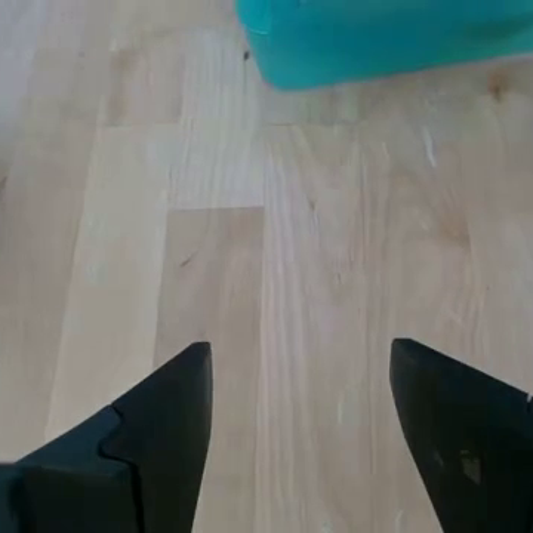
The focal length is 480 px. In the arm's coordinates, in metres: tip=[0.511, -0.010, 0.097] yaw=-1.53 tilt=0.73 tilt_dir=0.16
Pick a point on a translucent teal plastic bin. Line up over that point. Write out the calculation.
Translucent teal plastic bin: pixel (324, 42)
Going straight down, the gripper lands at: (305, 404)
Offset right in the picture ~ 0.016 m
Offset up in the picture ~ 0.157 m
Picture right, in the arm's axes = (cos(yaw), sin(yaw)) = (cos(-1.53), sin(-1.53)) = (0.041, -0.999)
Picture up, in the arm's axes = (-sin(yaw), cos(yaw)) = (0.999, 0.041)
Move = offset right * picture right + offset up * picture up = 0.016 * (0.041, -0.999) + 0.157 * (0.999, 0.041) = (0.157, -0.010) m
Goal = tip + move = (0.511, -0.010) + (0.157, -0.010) = (0.668, -0.020) m
Length of the move = sqrt(0.157**2 + (-0.010)**2) = 0.157 m
Lined up to begin with (within 0.02 m)? 0.157 >= 0.02, so no
